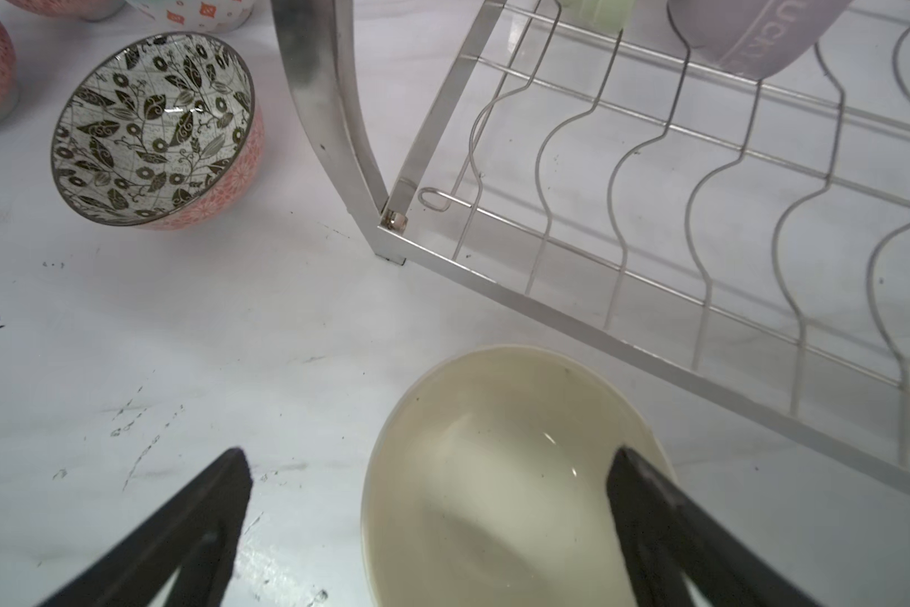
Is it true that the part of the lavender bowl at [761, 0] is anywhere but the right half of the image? No.
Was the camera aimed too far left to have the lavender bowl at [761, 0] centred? Yes.
